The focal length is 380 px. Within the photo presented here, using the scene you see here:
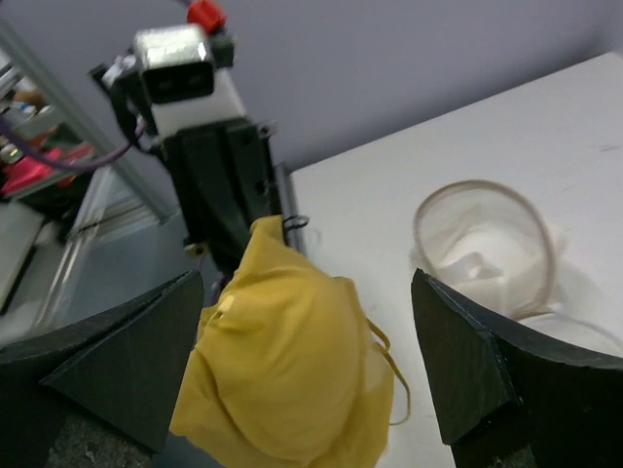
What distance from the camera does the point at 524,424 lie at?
6.7 cm

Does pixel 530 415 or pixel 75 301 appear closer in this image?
pixel 530 415

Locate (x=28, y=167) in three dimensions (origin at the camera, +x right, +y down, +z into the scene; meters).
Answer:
(-0.932, -0.208, 1.213)

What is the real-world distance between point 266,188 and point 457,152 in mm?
561

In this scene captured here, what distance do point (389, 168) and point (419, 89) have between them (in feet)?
0.646

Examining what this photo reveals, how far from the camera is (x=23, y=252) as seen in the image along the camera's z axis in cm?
239.4

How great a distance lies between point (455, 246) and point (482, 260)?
0.047 m

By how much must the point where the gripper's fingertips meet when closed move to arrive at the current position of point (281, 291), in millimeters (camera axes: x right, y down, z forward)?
(-16, 14, 63)

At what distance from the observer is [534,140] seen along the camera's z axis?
26.46 inches

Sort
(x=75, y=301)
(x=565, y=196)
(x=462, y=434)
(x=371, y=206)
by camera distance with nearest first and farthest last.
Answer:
(x=462, y=434)
(x=565, y=196)
(x=371, y=206)
(x=75, y=301)

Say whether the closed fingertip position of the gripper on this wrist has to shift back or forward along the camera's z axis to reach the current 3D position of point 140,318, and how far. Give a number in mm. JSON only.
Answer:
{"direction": "back", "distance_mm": 51}

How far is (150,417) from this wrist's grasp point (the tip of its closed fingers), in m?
0.069

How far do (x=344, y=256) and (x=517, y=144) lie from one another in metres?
0.372

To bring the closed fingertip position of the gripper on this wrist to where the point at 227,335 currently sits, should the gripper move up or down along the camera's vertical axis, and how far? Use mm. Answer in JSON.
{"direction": "down", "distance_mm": 34}

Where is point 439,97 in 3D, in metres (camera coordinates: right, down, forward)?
(0.261, -0.291, 0.827)

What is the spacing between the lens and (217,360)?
18.7 centimetres

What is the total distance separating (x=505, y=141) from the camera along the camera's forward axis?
69.4cm

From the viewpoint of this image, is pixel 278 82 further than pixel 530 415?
Yes

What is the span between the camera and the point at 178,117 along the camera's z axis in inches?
9.63

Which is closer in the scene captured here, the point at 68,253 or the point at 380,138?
the point at 380,138

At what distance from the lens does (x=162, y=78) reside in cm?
21.6

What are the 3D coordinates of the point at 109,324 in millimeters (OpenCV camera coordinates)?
(-50, 22, 90)

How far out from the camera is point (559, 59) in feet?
2.671

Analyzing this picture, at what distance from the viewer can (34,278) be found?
7.342 feet

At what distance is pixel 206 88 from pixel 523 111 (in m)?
0.694

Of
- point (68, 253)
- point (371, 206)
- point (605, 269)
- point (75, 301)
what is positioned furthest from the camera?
point (68, 253)

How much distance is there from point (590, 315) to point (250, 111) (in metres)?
0.662
